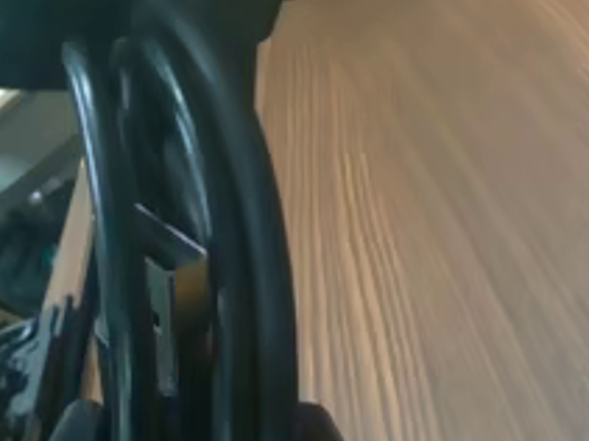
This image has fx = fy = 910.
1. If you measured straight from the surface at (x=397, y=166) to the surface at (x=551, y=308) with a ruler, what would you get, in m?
0.158m
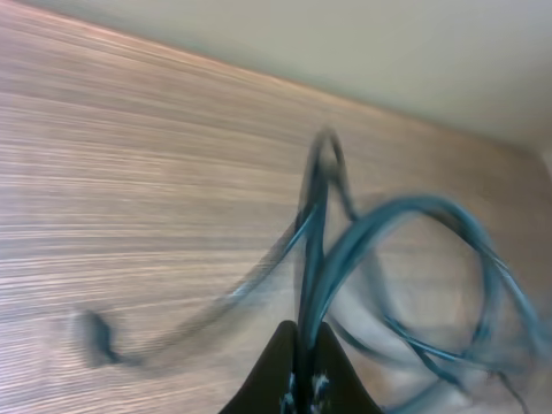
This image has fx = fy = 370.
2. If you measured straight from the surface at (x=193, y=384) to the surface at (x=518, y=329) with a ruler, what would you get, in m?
0.489m
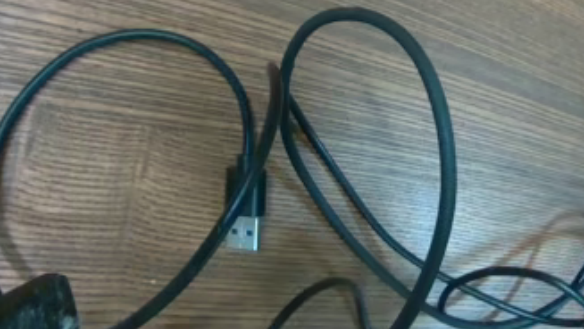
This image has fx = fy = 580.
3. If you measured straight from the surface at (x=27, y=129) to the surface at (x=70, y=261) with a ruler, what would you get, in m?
0.045m
